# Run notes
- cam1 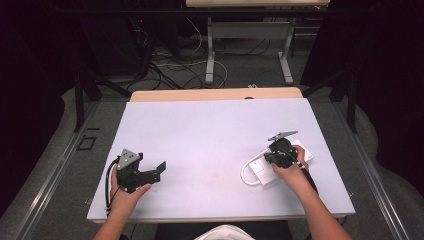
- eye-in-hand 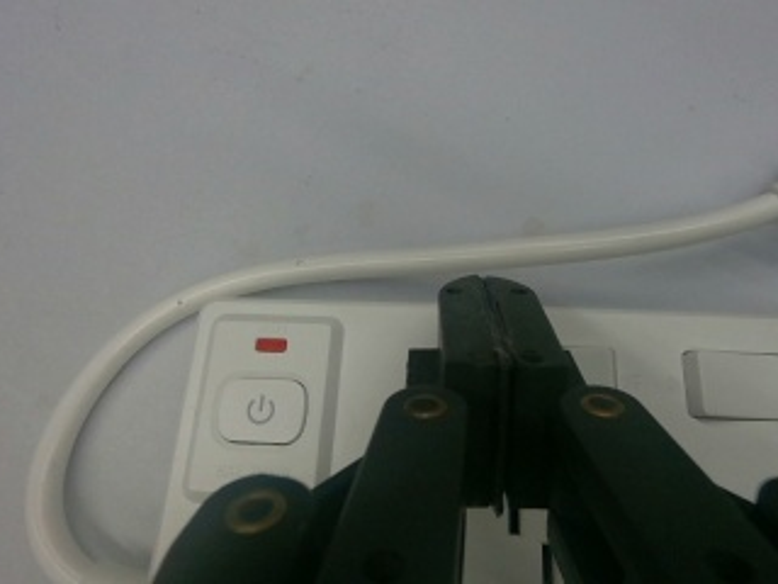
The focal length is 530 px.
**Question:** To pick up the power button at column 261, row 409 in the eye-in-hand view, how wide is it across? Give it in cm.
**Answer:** 1.8 centimetres

